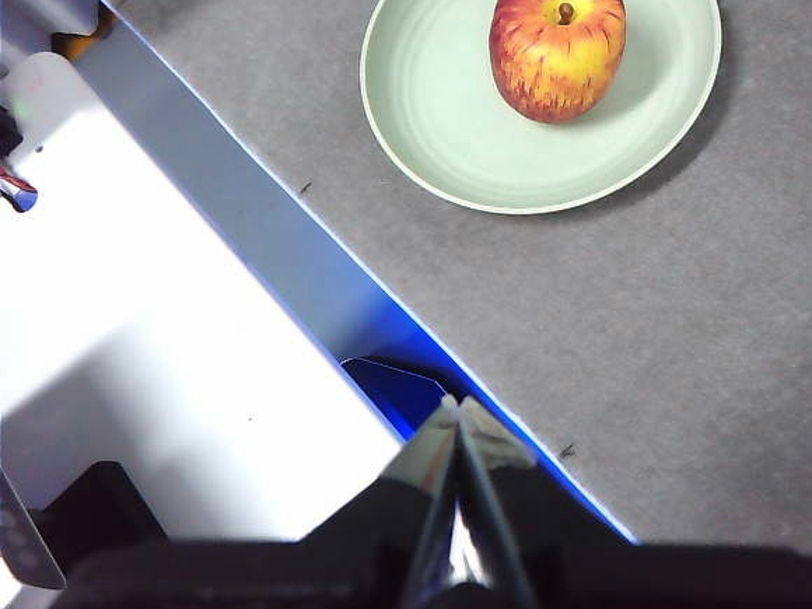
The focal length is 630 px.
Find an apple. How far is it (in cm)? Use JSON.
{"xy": [557, 25], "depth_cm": 30.1}
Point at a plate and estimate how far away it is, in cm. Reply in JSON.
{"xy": [443, 123], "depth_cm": 37.4}
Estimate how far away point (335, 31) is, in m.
0.413
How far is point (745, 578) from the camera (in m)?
0.055
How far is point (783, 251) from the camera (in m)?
0.320
